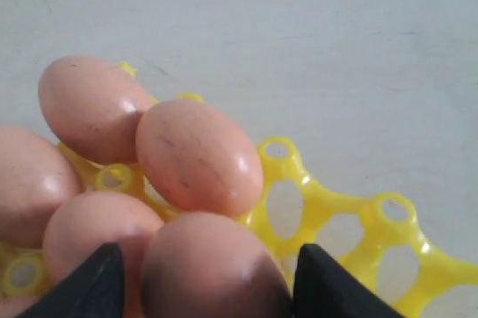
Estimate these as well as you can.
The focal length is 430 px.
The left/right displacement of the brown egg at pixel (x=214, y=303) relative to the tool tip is 0.1 centimeters to the right.
